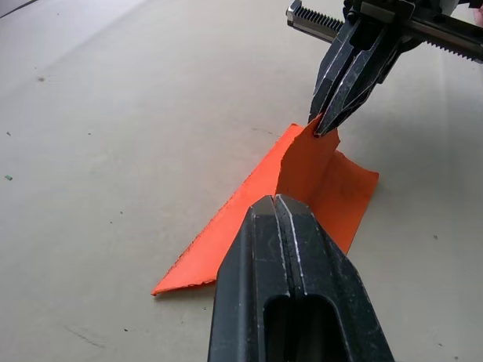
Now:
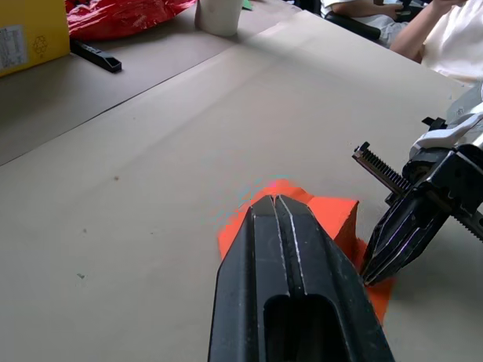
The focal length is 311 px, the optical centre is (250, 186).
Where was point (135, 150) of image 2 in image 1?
[61, 50]
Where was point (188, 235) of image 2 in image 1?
[130, 132]
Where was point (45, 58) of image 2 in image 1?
out of view
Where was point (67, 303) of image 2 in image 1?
out of view
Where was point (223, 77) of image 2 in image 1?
out of view
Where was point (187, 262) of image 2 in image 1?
[130, 159]
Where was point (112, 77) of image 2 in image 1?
out of view
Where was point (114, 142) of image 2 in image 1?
[34, 43]
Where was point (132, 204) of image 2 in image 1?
[62, 105]
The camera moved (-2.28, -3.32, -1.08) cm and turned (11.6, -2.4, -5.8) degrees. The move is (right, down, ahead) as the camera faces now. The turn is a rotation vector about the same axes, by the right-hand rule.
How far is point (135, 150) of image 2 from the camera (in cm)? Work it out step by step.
In image 1: (61, 50)
Lens distortion: small
Corrected for the turn = (61, 50) rotated by (-11.6, 2.4, 5.8) degrees = (101, 106)
Disparity in y = 106 − 150 = -44 px
Pixels from centre = 106 − 186 = -80 px
Depth = (focal length × move down − pixels from centre × move ahead) ÷ disparity = (311 × (-3.32) − (-80) × (-1.08)) ÷ (-44) = (-1032.52 − 86.4) ÷ (-44) = -1118.92 ÷ (-44) = 25.4 cm
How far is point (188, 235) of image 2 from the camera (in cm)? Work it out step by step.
In image 1: (130, 132)
Lens distortion: small
Corrected for the turn = (130, 132) rotated by (-11.6, 2.4, 5.8) degrees = (149, 185)
Disparity in y = 185 − 235 = -50 px
Pixels from centre = 185 − 186 = -1 px
Depth = (focal length × move down − pixels from centre × move ahead) ÷ disparity = (311 × (-3.32) − (-1) × (-1.08)) ÷ (-50) = (-1032.52 − 1.08) ÷ (-50) = -1033.6 ÷ (-50) = 20.7 cm
